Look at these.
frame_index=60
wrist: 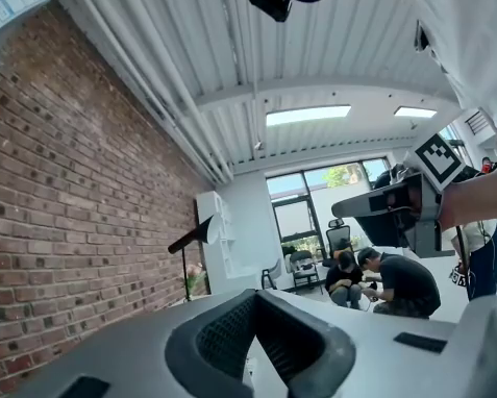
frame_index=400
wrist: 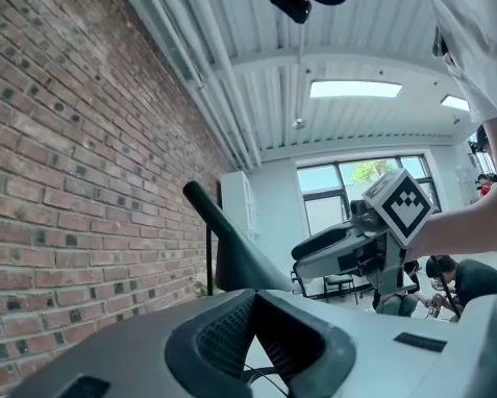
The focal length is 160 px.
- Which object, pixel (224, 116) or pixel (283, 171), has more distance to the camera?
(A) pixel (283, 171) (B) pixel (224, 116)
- A
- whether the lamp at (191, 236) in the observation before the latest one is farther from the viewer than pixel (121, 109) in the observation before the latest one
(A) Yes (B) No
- B
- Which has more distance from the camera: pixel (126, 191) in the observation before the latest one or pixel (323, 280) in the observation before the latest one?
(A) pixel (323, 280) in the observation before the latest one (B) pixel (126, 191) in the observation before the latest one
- A
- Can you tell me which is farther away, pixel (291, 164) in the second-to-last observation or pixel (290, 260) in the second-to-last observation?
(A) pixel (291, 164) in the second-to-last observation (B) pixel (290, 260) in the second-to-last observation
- A
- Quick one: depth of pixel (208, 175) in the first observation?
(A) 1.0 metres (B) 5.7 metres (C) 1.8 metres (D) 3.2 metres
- D
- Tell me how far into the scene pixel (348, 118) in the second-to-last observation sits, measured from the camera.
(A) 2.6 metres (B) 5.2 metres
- A
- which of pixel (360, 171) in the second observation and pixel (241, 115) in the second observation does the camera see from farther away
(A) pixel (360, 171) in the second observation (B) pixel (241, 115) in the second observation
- A
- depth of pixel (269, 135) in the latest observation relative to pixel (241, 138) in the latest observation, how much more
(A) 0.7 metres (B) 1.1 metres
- A
